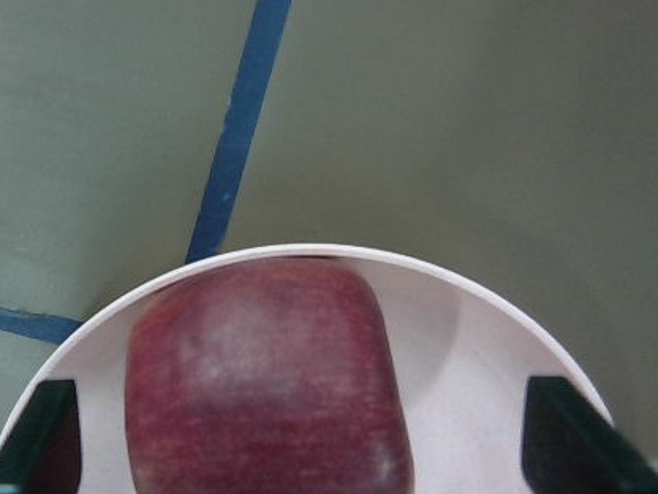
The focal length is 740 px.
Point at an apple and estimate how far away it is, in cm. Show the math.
Pixel: (269, 450)
Edges: (126, 439), (396, 385)
Span in the image = √((396 - 126)² + (439 - 385)²) = 275 px
Actual span ≈ 6.3 cm
Distance = focal length × actual span / span in the image = 740 × 6.3 / 275 = 17.0 cm
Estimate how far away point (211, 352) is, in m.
0.167
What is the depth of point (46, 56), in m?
0.220
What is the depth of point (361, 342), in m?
0.168
